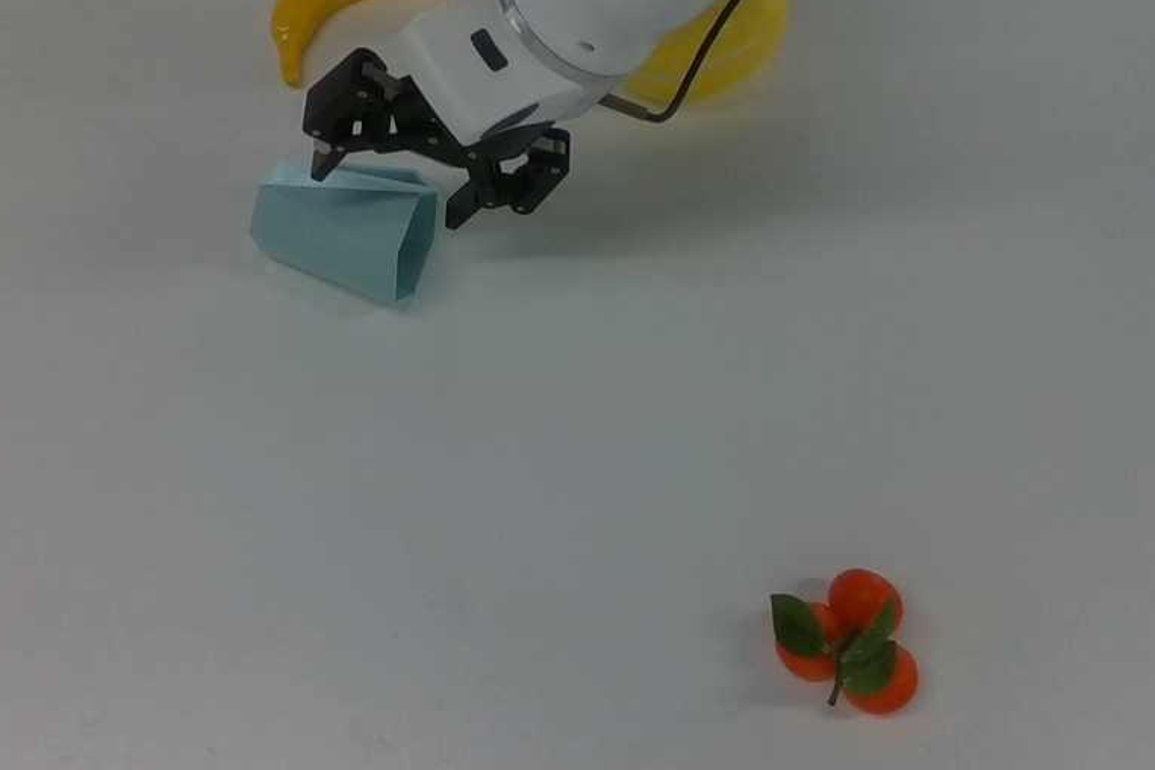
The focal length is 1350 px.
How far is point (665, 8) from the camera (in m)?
0.607
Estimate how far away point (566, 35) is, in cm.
63.3
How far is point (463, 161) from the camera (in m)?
0.765
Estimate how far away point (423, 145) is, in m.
0.754
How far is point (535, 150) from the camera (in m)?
0.778
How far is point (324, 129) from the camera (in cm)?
75.8
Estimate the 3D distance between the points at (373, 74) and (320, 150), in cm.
7.6
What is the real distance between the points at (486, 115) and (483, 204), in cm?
18.7
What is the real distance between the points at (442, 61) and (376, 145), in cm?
13.9
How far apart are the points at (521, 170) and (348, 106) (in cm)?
12.7
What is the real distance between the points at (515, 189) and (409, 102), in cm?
10.8
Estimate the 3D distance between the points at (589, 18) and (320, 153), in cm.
22.9
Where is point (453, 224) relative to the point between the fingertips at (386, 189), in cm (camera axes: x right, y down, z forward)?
4.1, 2.1, 1.0
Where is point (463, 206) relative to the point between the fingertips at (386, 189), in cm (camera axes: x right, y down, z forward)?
4.8, 1.0, -0.1
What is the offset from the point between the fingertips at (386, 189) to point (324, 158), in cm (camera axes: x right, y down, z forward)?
-3.3, -1.6, -3.9
